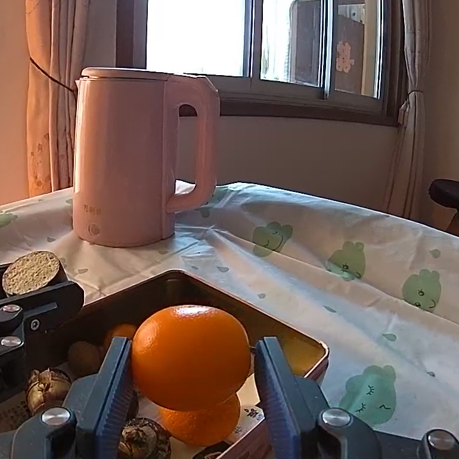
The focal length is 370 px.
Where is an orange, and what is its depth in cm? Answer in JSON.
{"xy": [189, 353], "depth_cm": 10.3}
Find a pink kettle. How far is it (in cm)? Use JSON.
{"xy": [126, 202], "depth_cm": 42.9}
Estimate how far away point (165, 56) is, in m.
1.201
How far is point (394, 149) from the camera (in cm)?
200.0
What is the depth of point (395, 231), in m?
0.376
